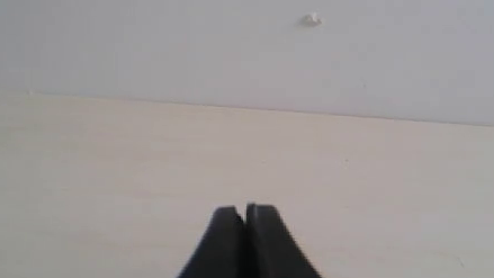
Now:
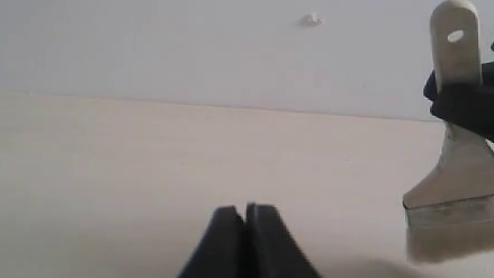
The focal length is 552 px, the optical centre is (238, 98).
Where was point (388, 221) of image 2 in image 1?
[388, 221]
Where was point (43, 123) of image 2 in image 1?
[44, 126]
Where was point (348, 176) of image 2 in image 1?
[348, 177]
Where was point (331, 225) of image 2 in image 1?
[331, 226]
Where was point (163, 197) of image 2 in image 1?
[163, 200]
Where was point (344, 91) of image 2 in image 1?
[345, 92]
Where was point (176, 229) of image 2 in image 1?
[175, 231]
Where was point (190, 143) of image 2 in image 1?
[190, 145]
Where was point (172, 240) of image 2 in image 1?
[172, 242]
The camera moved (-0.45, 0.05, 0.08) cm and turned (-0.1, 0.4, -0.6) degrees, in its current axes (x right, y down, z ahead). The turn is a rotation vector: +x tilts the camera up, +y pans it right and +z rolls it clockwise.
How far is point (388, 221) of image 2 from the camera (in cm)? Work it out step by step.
Match in image 1: (388, 221)
Lens distortion: small
Corrected for the turn = (388, 221) rotated by (0.1, -0.4, 0.6) degrees = (383, 221)
Disparity in x = 383 - 388 = -5 px, too small to triangulate
Estimated depth: about 49.6 cm
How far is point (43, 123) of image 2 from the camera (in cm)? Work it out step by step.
Match in image 1: (44, 126)
Lens distortion: small
Corrected for the turn = (44, 126) rotated by (0.1, -0.4, 0.6) degrees = (39, 123)
Disparity in x = 39 - 43 = -4 px, too small to triangulate
Estimated depth: about 61.1 cm
